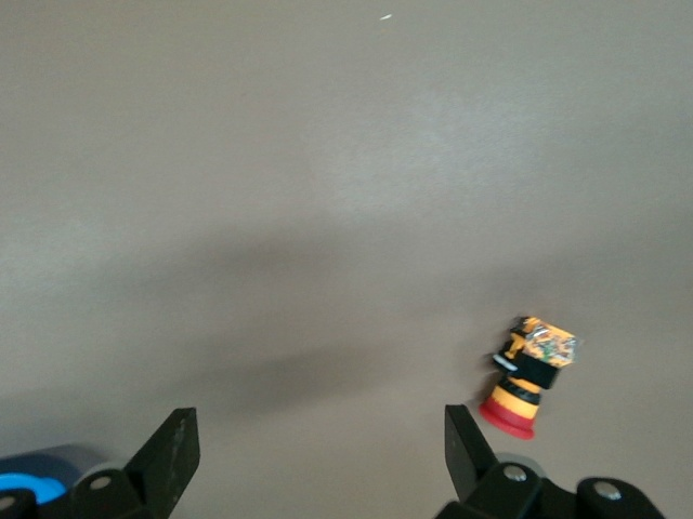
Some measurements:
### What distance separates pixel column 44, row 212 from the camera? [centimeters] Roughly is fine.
28 cm.

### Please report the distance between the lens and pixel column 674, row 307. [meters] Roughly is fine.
0.29 m.

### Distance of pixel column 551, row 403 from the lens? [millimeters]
298 mm.

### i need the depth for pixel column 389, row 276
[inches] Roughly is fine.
11 in.

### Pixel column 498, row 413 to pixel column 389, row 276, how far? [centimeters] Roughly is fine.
11 cm.

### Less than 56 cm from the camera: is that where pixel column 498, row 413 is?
Yes.

